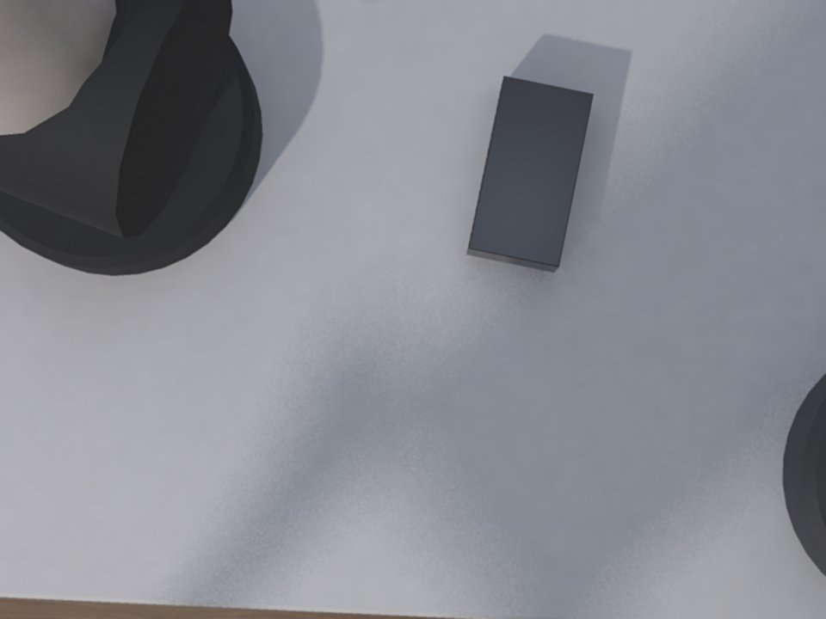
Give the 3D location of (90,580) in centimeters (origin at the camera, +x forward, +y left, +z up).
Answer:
(52.9, 12.9, -10.9)

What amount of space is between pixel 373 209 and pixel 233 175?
2.48 inches

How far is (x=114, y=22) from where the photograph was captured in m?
0.379

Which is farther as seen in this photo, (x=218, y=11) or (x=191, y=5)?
(x=218, y=11)

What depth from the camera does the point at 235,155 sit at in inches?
19.96

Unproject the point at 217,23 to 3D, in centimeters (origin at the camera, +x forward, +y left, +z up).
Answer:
(43.0, 6.4, 9.3)

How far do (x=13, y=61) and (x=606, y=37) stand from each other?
284 mm

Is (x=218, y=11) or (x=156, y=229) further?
(x=156, y=229)

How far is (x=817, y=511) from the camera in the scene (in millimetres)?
496

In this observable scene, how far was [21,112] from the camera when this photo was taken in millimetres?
369

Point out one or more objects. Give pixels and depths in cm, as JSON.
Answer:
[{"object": "block", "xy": [530, 174], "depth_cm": 52.1}]

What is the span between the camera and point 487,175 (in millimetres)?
521

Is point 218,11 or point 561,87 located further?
point 561,87

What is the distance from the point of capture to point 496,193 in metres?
0.520

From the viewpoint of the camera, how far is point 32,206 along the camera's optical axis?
19.90 inches

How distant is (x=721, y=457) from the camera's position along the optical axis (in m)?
0.532

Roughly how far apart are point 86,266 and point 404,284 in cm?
12.6

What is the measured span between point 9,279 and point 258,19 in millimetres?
148
